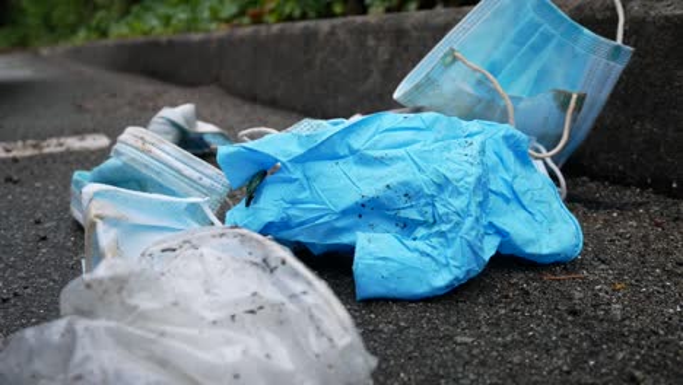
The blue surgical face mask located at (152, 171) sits 620 mm from the camera.
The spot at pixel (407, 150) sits 583 mm from the camera.
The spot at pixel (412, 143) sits 593 mm from the camera.
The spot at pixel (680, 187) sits 672 mm from the camera.
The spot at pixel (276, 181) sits 583 mm from the camera.
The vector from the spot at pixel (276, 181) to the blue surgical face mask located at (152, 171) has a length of 82 mm.
